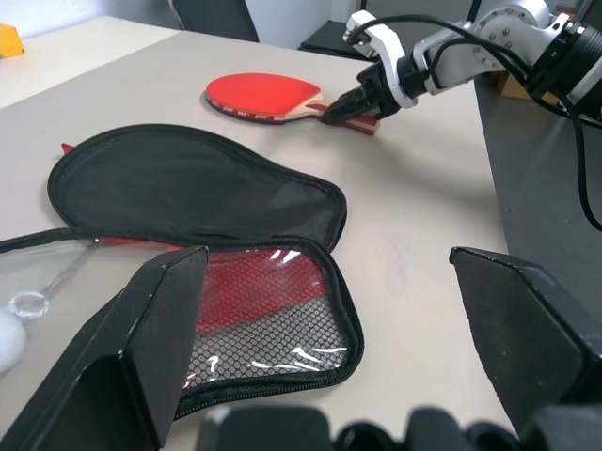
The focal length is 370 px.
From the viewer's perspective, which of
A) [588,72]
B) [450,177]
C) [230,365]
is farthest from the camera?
[450,177]

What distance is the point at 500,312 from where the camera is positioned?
0.259 ft

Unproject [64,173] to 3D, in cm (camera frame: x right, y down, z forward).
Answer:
(-22.6, -5.2, 35.1)

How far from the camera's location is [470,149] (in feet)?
1.512

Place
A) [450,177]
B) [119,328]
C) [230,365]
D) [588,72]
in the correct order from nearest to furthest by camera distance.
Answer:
1. [119,328]
2. [230,365]
3. [588,72]
4. [450,177]

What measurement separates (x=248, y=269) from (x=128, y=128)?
10.14 inches

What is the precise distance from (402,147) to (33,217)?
395 mm

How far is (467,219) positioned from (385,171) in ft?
0.341

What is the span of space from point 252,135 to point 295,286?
26.0 cm

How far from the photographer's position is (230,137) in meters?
0.459

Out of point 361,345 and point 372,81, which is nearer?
point 361,345

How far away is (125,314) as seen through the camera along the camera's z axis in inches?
2.53

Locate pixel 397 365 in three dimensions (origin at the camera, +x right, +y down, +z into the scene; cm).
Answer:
(6.1, 8.7, 23.5)

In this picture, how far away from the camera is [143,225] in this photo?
309 millimetres

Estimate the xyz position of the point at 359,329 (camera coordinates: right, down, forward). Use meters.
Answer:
(0.038, 0.066, 0.243)

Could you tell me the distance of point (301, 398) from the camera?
214mm

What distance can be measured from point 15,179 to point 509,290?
43.5 cm

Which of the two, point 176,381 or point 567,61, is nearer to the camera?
point 176,381

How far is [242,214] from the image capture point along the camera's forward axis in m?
0.330

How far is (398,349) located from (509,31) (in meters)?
0.282

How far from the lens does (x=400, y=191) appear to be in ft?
1.266

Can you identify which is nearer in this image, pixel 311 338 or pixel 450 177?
pixel 311 338

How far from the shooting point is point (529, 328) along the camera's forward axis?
2.74 inches
